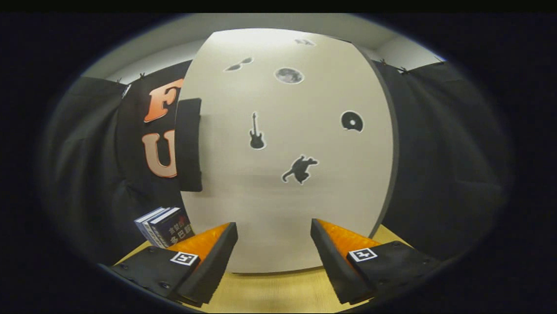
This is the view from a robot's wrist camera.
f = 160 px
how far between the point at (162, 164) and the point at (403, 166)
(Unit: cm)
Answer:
132.0 cm
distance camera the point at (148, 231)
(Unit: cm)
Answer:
32.3 cm
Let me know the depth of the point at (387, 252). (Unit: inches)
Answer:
2.6 in
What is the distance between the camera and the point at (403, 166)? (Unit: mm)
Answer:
751 mm
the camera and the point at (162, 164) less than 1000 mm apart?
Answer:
yep
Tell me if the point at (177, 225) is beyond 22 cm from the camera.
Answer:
yep
